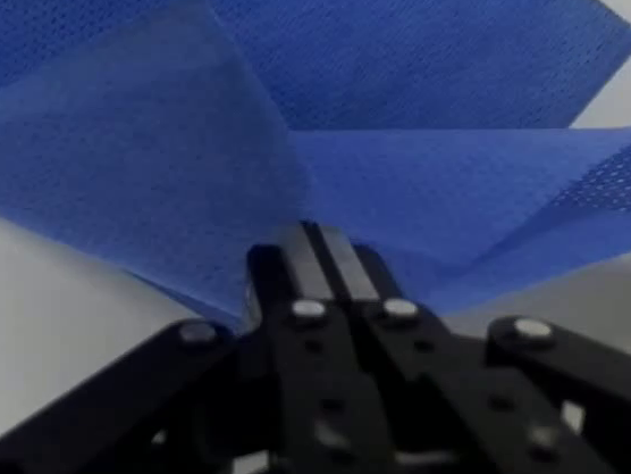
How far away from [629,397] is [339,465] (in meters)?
0.046

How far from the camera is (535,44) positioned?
1.054ft

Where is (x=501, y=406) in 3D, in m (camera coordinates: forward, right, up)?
(0.105, 0.022, -0.021)

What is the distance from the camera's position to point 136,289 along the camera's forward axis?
32.4cm

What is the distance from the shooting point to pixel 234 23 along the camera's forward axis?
28.7cm

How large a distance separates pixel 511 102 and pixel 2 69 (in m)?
0.200

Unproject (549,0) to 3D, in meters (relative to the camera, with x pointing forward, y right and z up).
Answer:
(0.316, 0.088, 0.091)

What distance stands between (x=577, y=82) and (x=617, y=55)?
19mm

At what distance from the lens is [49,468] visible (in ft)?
0.293

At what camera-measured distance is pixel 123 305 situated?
12.81 inches

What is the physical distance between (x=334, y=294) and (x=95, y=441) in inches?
2.21

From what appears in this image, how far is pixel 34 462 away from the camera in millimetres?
90

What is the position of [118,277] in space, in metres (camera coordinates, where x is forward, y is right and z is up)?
(0.321, -0.083, -0.018)

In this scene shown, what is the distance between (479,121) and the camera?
32.9 centimetres

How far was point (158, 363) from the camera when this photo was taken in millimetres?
114

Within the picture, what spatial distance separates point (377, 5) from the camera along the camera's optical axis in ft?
0.981

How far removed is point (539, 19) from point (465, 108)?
42 mm
